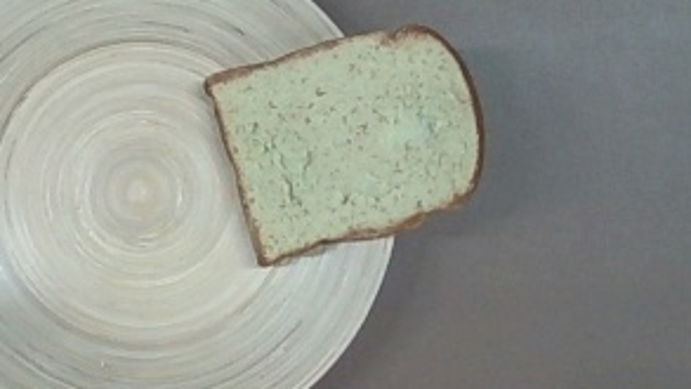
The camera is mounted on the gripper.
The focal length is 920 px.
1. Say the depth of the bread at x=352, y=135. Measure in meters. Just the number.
0.502
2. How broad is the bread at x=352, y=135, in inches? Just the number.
5.5
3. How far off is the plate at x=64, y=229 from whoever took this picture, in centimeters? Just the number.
56.5
